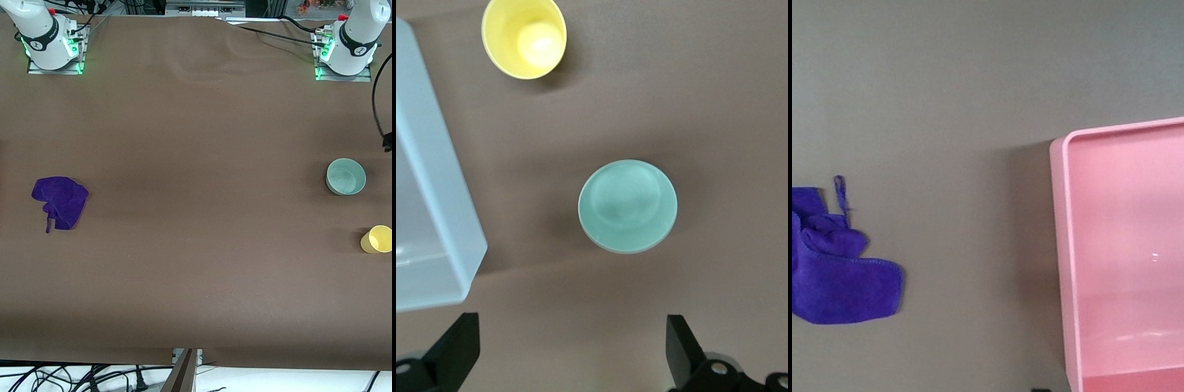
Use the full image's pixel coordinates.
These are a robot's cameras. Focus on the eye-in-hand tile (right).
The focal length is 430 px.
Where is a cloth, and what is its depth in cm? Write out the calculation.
Location: (830, 268)
Opposite edges: (808, 187), (839, 323)
Apparent span = √((839 - 808)² + (323 - 187)²) = 139 px
True span ≈ 16.9 cm
Depth = focal length · true span / apparent span = 430 · 16.9 / 139 = 52.3 cm
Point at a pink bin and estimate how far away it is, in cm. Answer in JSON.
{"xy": [1068, 306], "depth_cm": 46.7}
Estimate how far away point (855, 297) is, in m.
0.52
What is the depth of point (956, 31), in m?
0.45
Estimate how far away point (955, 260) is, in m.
0.51
